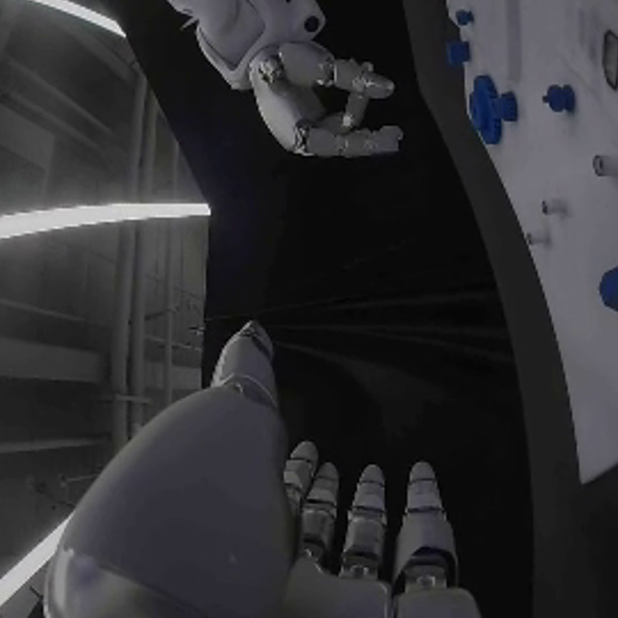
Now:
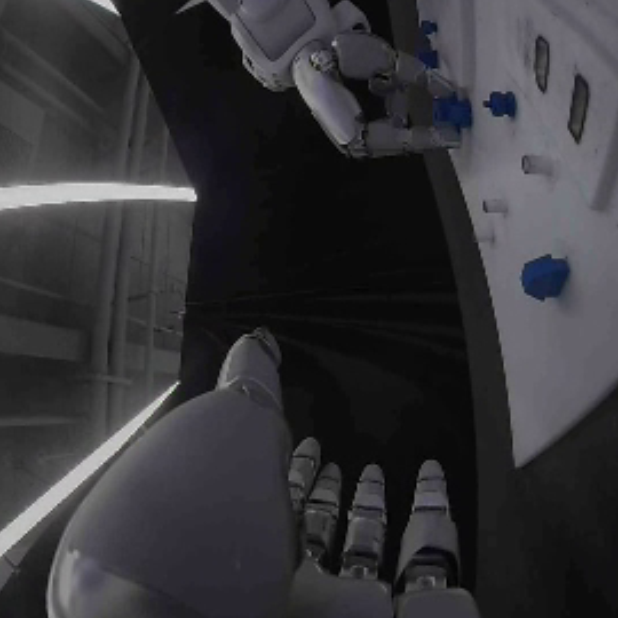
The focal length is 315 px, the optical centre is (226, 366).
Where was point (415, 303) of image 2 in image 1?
[441, 305]
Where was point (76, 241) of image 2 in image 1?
[91, 263]
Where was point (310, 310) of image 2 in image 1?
[333, 319]
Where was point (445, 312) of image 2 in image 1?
[471, 313]
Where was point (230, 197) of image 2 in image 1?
[248, 210]
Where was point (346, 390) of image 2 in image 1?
[375, 400]
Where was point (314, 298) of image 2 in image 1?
[337, 307]
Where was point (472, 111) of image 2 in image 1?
[518, 105]
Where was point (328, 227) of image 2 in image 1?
[347, 234]
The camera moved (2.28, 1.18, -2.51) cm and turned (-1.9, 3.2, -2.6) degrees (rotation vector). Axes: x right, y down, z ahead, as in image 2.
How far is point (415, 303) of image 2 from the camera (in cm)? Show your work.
Same point in image 1: (441, 305)
Lens distortion: too large to triangulate
Depth ≈ 92.6 cm
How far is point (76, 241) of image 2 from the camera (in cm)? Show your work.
Same point in image 1: (91, 263)
Lens distortion: too large to triangulate
Depth ≈ 237.1 cm
